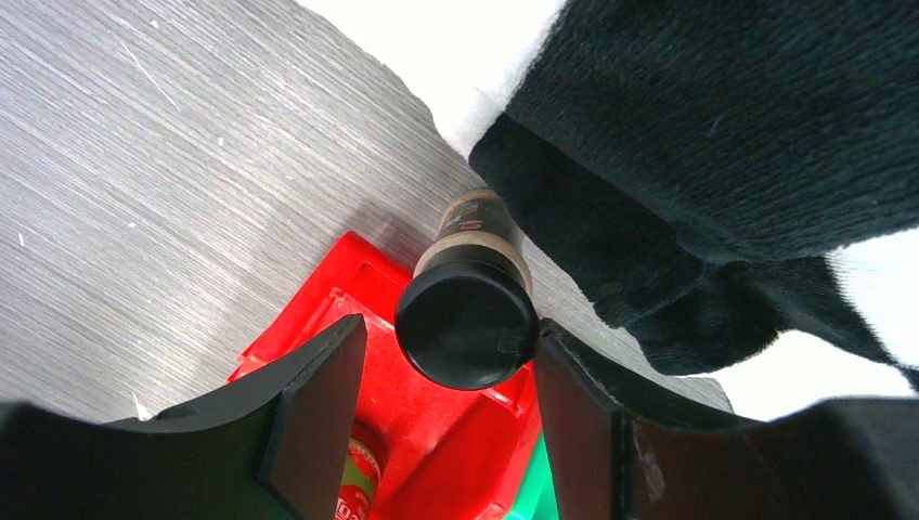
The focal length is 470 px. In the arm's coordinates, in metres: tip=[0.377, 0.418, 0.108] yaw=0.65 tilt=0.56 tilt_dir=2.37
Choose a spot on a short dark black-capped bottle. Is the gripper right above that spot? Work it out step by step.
Short dark black-capped bottle: at (467, 320)
Where the gripper would land: (444, 322)
Gap right in the picture ~ 0.008 m
Gap up in the picture ~ 0.008 m
Picture right, in the arm's axes = (cos(yaw), sin(yaw)) = (cos(0.65), sin(0.65)) = (0.796, 0.605)
Picture up, in the arm's axes = (-sin(yaw), cos(yaw)) = (-0.605, 0.796)
Move = gap right * picture right + gap up * picture up = 0.008 * (0.796, 0.605) + 0.008 * (-0.605, 0.796) = (0.002, 0.011) m
Goal = tip + move = (0.377, 0.418) + (0.002, 0.011) = (0.379, 0.429) m
Length of the move = sqrt(0.002**2 + 0.011**2) = 0.011 m
Lined up (within 0.02 m)? 0.011 < 0.02, so yes
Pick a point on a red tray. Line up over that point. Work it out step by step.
Red tray: at (457, 436)
Where the gripper would land: (444, 322)
Gap right in the picture ~ -0.002 m
Gap up in the picture ~ -0.108 m
Picture right, in the arm's axes = (cos(yaw), sin(yaw)) = (cos(0.65), sin(0.65)) = (0.796, 0.605)
Picture up, in the arm's axes = (-sin(yaw), cos(yaw)) = (-0.605, 0.796)
Move = gap right * picture right + gap up * picture up = -0.002 * (0.796, 0.605) + (-0.108) * (-0.605, 0.796) = (0.064, -0.087) m
Goal = tip + move = (0.377, 0.418) + (0.064, -0.087) = (0.441, 0.331) m
Length of the move = sqrt(0.064**2 + (-0.087)**2) = 0.108 m
Lined up to begin with (within 0.02 m)? 0.108 >= 0.02, so no
